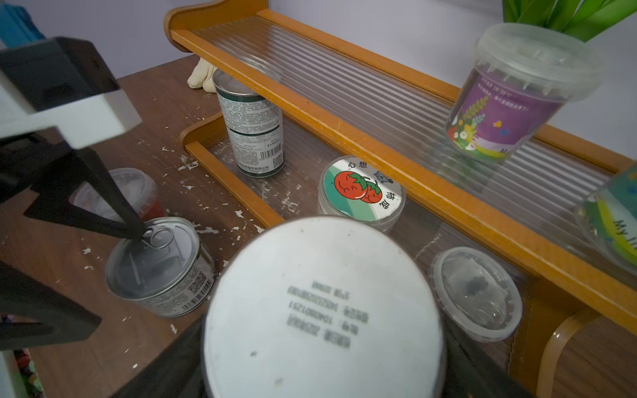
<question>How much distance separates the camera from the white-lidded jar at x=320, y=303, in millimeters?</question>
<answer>Roughly 70 millimeters</answer>
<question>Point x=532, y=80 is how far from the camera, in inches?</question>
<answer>Roughly 4.6 inches</answer>
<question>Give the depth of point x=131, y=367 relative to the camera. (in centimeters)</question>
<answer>Roughly 20.1 centimeters</answer>
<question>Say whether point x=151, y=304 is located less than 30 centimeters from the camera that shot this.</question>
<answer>Yep</answer>
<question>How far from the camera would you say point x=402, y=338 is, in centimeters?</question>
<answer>Roughly 6.6 centimeters</answer>
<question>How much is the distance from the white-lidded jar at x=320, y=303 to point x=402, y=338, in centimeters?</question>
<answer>Roughly 2.6 centimeters</answer>
